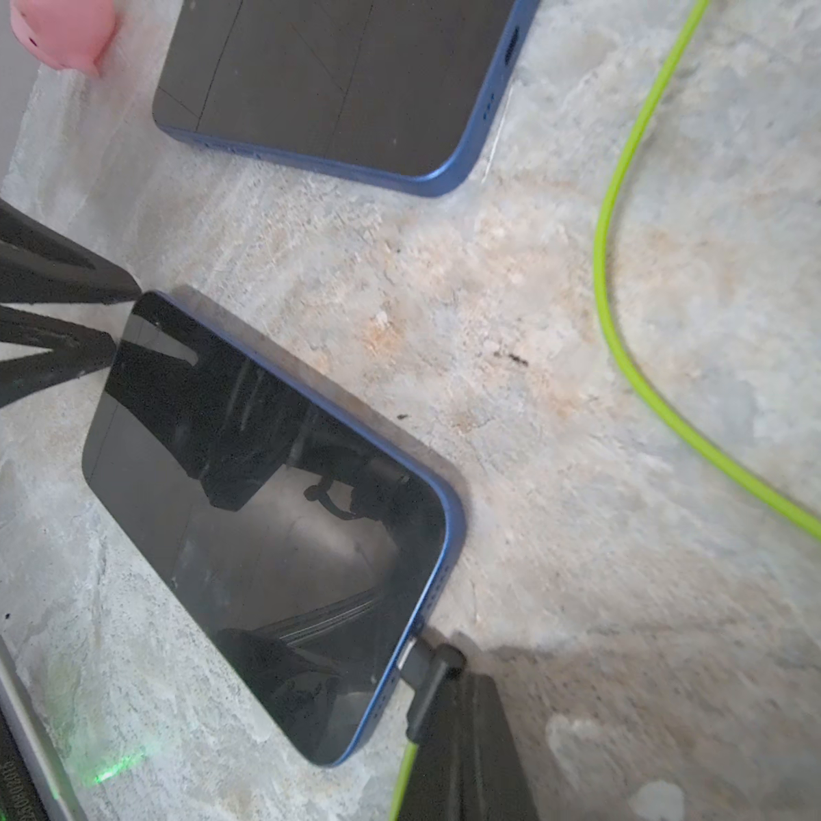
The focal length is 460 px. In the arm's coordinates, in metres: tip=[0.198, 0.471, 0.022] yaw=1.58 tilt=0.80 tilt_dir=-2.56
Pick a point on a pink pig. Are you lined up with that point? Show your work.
Pink pig: pixel (66, 29)
Spot straight below the gripper: (476, 691)
Offset right in the picture ≈ -0.198 m
Offset up in the picture ≈ 0.243 m
Picture right, in the arm's axes = (cos(yaw), sin(yaw)) = (cos(1.58), sin(1.58)) = (-0.009, 1.000)
Picture up, in the arm's axes = (-sin(yaw), cos(yaw)) = (-1.000, -0.009)
Move = offset right × picture right + offset up × picture up = -0.198 × (-0.009, 1.000) + 0.243 × (-1.000, -0.009) = (-0.241, -0.200) m
Goal = tip + move = (0.198, 0.471) + (-0.241, -0.200) = (-0.043, 0.271) m
Length of the move = √((-0.241)² + (-0.200)²) = 0.313 m
Lined up (within 0.02 m)? 0.313 ≥ 0.02, so no
